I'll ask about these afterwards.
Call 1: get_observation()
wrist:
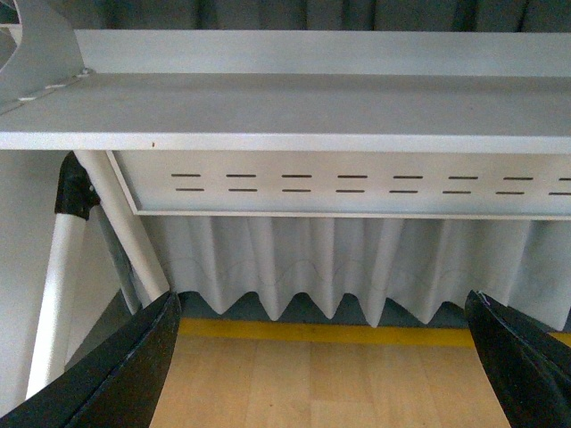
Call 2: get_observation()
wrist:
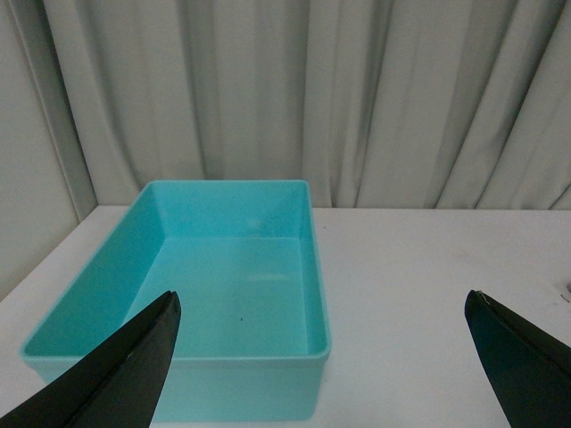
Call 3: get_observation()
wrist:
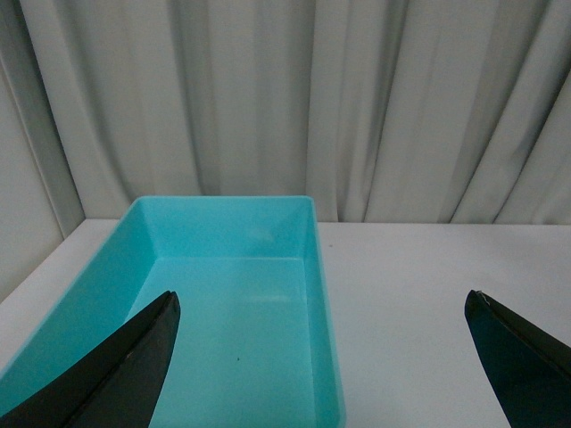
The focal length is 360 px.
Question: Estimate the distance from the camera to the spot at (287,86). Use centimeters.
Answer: Along the camera's viewing axis, the spot at (287,86) is 49.9 cm out.

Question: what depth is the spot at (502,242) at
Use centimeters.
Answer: In this image, the depth of the spot at (502,242) is roughly 57.8 cm.

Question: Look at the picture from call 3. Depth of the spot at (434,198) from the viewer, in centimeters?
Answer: The spot at (434,198) appears at a camera distance of 58.5 cm.

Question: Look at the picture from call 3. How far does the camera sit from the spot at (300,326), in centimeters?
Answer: The camera sees the spot at (300,326) at a depth of 41.7 cm.

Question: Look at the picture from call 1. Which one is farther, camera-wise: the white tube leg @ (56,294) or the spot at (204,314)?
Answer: Measured from the camera, the farther of the white tube leg @ (56,294) and the spot at (204,314) is the spot at (204,314).

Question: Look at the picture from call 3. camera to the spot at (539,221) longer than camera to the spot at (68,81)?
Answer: Yes

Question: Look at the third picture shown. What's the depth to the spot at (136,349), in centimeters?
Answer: Relative to the camera, the spot at (136,349) sits at a depth of 7.6 cm.

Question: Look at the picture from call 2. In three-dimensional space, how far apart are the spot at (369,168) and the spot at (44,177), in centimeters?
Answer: In the real scene, the spot at (369,168) and the spot at (44,177) are separated by 49.5 cm, point to point.

